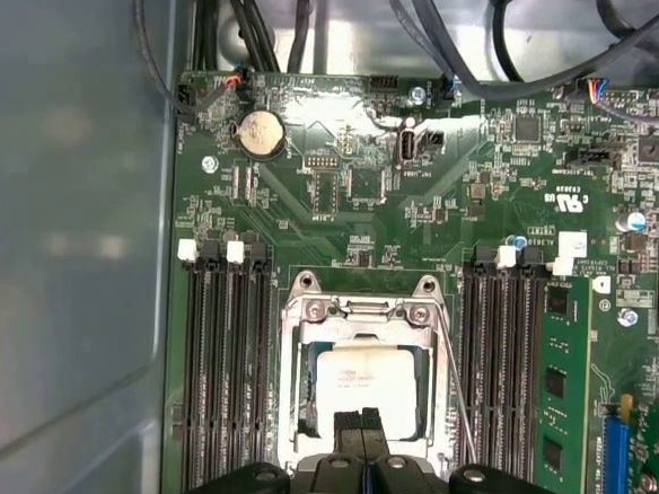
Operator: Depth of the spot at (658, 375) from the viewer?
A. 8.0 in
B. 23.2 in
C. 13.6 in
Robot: A
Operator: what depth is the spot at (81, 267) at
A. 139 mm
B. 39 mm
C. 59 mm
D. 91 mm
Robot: A
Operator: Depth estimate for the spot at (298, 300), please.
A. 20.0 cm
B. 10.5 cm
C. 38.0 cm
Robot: A
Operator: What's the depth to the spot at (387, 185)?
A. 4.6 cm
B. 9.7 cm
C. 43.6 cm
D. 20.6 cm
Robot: D
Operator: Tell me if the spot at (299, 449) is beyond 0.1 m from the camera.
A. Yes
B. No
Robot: A
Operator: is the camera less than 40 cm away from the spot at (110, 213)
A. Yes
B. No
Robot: A
